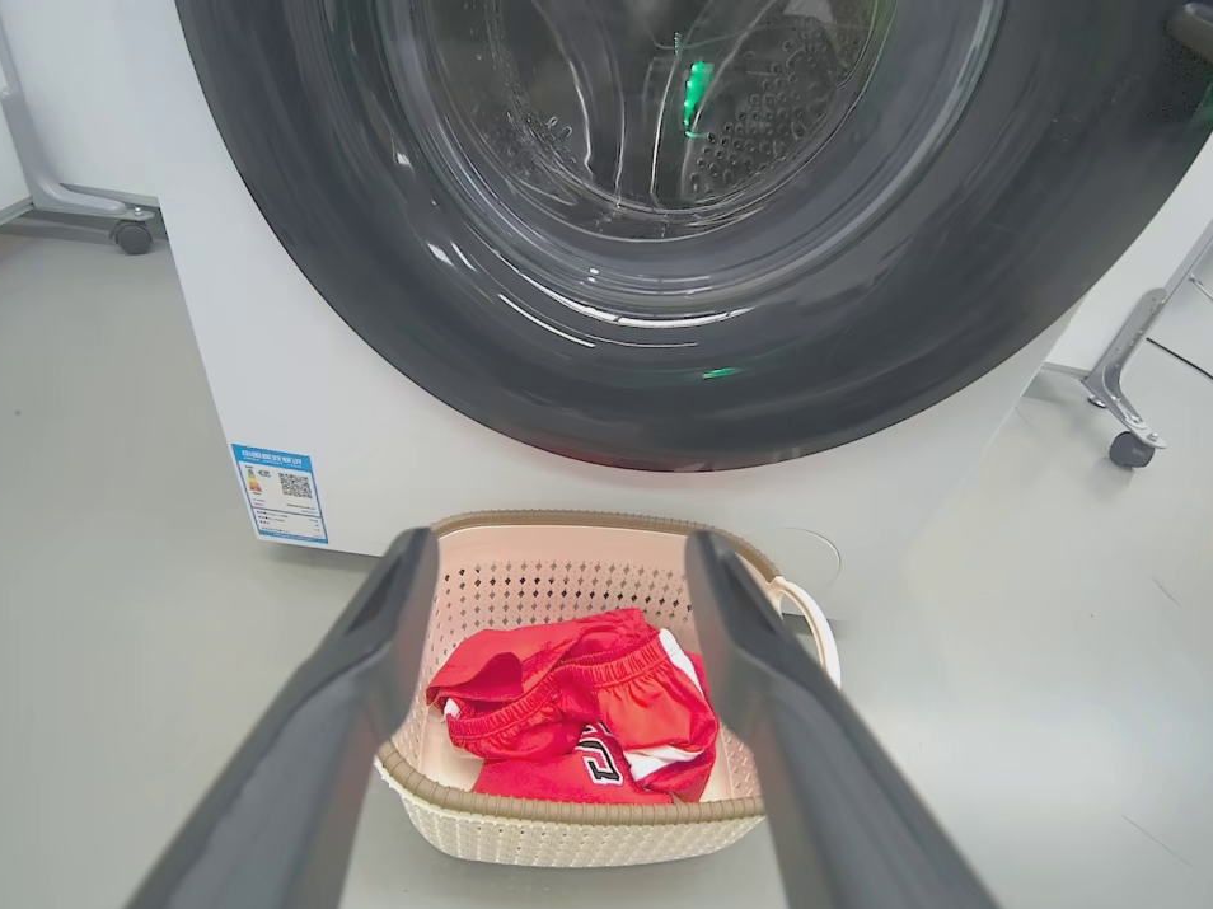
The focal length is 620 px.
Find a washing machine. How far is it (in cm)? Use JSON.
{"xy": [637, 256], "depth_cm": 38.6}
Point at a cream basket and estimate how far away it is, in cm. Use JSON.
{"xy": [541, 567], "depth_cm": 47.4}
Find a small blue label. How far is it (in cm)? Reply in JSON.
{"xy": [275, 472], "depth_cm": 50.6}
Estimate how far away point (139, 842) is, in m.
0.342
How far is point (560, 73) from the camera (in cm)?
35.3
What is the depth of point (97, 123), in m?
0.876
